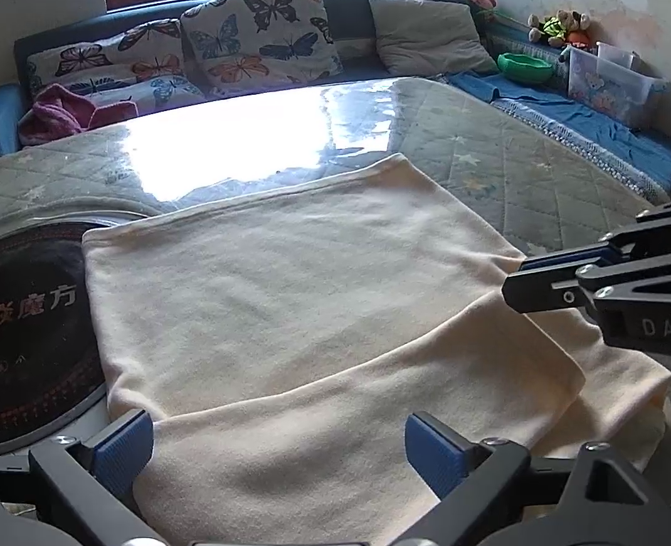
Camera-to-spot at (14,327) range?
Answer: 25.1 centimetres or so.
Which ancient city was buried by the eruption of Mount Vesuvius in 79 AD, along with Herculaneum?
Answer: Pompeii was buried in that eruption.
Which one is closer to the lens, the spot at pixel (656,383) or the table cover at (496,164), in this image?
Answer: It's the spot at pixel (656,383).
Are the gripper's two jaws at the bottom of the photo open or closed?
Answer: They're open.
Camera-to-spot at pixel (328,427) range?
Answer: Roughly 18.7 centimetres from the viewpoint.
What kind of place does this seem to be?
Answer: A room in a home
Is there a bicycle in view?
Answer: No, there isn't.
